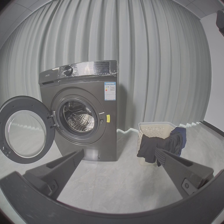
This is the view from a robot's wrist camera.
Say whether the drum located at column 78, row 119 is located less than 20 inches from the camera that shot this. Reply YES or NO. NO.
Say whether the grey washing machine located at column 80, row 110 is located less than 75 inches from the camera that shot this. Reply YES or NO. YES.
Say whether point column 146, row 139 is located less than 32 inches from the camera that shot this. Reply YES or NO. YES.
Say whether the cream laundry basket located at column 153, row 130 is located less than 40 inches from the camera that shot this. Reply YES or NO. YES.
